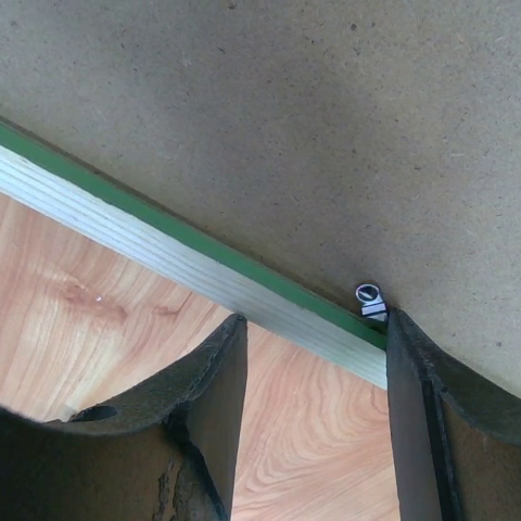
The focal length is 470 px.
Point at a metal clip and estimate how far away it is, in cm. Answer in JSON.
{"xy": [369, 295], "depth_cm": 14.5}
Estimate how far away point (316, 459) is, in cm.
22.0
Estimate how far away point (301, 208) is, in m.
0.129
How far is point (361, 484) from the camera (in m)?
0.227
